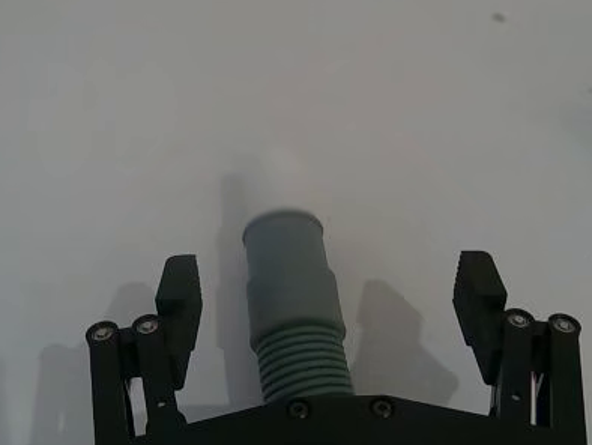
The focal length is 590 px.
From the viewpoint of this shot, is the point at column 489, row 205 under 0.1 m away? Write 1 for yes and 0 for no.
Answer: 0
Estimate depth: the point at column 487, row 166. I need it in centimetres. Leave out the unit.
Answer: 19.5
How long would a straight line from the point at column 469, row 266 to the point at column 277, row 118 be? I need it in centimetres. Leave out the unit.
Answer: 9.0
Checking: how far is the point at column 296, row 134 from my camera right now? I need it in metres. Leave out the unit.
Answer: 0.206
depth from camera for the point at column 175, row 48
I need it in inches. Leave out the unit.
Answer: 9.2
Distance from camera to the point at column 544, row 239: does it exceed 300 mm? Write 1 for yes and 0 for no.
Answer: 0
